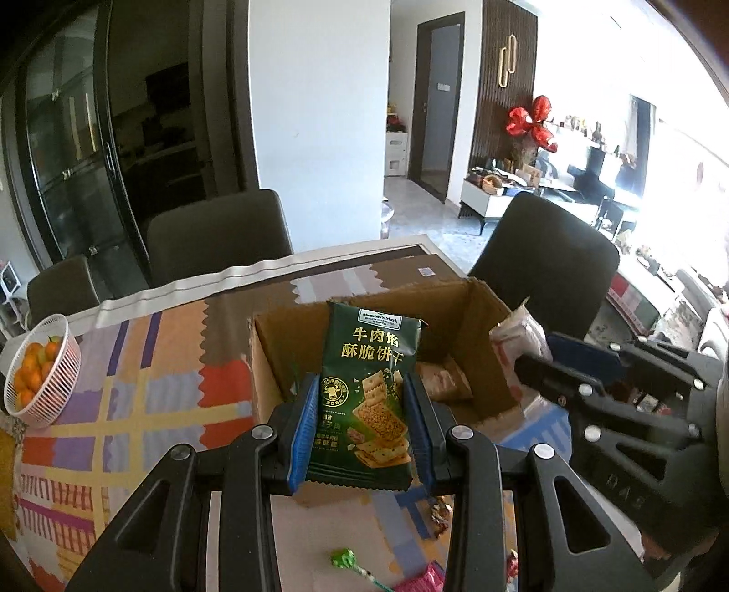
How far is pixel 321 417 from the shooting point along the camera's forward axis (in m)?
0.110

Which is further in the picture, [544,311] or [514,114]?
[514,114]

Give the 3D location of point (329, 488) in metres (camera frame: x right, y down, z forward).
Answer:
(-0.035, 0.193, 0.258)

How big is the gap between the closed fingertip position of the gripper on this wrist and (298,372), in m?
0.184

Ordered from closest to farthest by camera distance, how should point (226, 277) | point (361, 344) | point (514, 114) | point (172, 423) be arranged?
point (361, 344) < point (172, 423) < point (226, 277) < point (514, 114)

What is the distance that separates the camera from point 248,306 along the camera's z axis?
466 millimetres

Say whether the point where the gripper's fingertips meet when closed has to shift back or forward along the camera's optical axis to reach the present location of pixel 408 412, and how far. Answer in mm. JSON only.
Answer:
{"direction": "back", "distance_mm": 26}

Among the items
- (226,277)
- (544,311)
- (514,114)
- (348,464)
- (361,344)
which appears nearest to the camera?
(348,464)

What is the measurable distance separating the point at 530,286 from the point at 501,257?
0.402 feet

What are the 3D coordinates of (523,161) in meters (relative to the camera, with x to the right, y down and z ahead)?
(1.515, -1.387, 2.029)

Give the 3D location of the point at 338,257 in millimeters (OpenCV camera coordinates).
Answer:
(-47, -109, 580)

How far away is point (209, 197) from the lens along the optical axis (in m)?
1.304

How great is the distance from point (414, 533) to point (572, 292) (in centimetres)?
65.2

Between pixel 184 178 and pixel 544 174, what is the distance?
403.5 centimetres

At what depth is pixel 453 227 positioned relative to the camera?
92.12 inches

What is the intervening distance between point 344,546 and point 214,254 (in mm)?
641

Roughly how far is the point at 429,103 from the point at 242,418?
11.972ft

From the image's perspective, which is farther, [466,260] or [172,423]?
[466,260]

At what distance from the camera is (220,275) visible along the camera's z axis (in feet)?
1.733

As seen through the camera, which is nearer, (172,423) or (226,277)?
(172,423)

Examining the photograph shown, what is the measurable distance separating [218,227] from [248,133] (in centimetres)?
65.9

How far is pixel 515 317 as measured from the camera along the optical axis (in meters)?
0.140

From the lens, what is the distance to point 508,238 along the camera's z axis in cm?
70.4

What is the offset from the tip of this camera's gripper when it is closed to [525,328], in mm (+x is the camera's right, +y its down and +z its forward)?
(89, -25, 2)

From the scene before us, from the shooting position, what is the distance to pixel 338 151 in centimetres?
112.8

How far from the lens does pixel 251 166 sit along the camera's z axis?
1.045 m

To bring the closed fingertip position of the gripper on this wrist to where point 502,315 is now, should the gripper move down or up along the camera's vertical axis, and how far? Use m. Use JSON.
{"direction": "up", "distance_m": 0.029}
